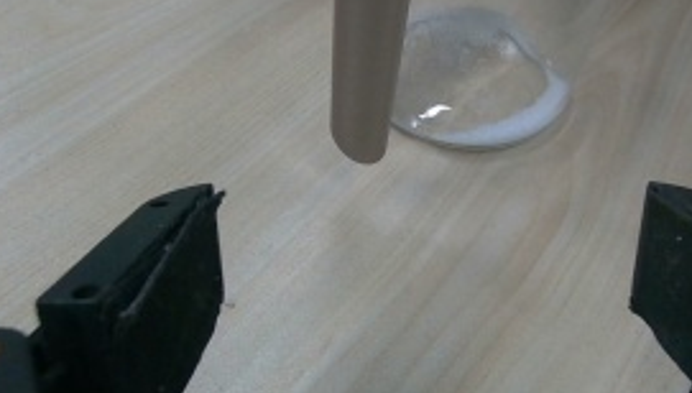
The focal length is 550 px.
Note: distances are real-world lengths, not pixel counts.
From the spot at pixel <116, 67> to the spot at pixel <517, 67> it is 141 millimetres.
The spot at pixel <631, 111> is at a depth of 196 millimetres.
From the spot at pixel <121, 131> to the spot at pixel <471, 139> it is 115 millimetres.
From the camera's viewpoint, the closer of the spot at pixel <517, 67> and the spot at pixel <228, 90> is the spot at pixel <517, 67>.
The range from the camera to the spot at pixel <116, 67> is 204 millimetres.
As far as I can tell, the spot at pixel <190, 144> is 183 millimetres from the camera.
